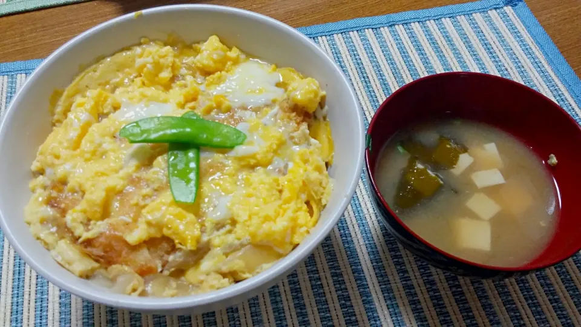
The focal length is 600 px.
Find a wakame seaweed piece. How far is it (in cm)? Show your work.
Position in the image: (416, 184)
Endpoints: (399, 207), (427, 168)
Size in pixels = √((427 - 399)² + (207 - 168)²) = 48 px
Physical size ≈ 2.5 cm
Distance = focal length × physical size / size in pixels = 600 × 2.5 / 48 = 31.2 cm
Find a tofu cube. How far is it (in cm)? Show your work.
Position in the image: (515, 197)
Endpoints: (508, 180), (523, 212)
Size in pixels = √((523 - 508)² + (212 - 180)²) = 35 px
Physical size ≈ 1.9 cm
Distance = focal length × physical size / size in pixels = 600 × 1.9 / 35 = 32.6 cm
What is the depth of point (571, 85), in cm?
38.5
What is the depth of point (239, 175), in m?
0.29
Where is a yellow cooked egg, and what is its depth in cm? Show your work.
Position in the image: (131, 181)
Endpoints: (25, 210), (330, 130)
Size in pixels = √((330 - 25)² + (210 - 130)²) = 315 px
Physical size ≈ 14.9 cm
Distance = focal length × physical size / size in pixels = 600 × 14.9 / 315 = 28.4 cm
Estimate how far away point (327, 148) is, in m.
0.31
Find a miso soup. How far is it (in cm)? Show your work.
Position in the image: (469, 191)
Endpoints: (382, 149), (553, 231)
Size in pixels = √((553 - 382)² + (231 - 149)²) = 190 px
Physical size ≈ 10.0 cm
Distance = focal length × physical size / size in pixels = 600 × 10.0 / 190 = 31.6 cm
